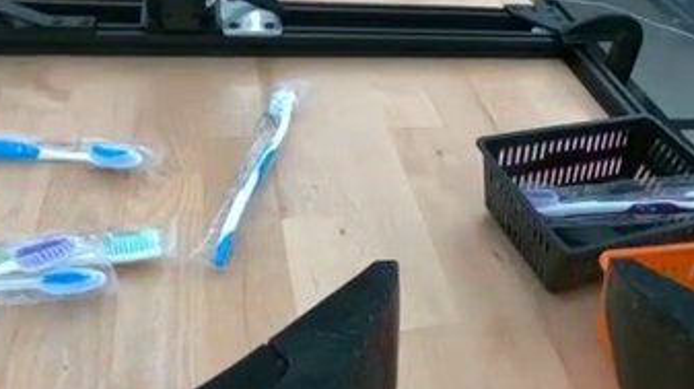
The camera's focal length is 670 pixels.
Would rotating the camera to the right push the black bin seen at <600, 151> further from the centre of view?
No.

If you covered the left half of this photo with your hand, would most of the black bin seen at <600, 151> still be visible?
Yes.

